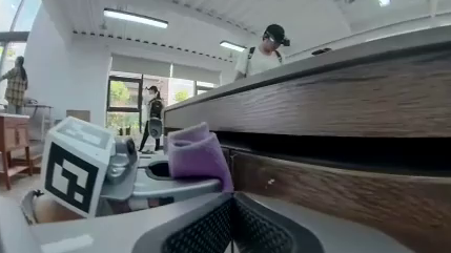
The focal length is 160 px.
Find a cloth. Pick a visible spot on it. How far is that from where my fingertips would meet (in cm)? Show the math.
Where the fingertips would meet: pixel (224, 189), depth: about 10.7 cm
Cloth: pixel (197, 153), depth: about 16.2 cm
Ahead = object depth - fingertip depth = 16.2 - 10.7 = 5.5 cm
Right of the fingertips: about -3.2 cm
Down from the fingertips: about -1.2 cm
Total distance = sqrt(ahead^2 + right^2 + down^2) = sqrt(5.5^2 + (-3.2)^2 + (-1.2)^2) = 6.5 cm
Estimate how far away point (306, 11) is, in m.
2.717
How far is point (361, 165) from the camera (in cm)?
10.0
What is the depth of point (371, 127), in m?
0.089
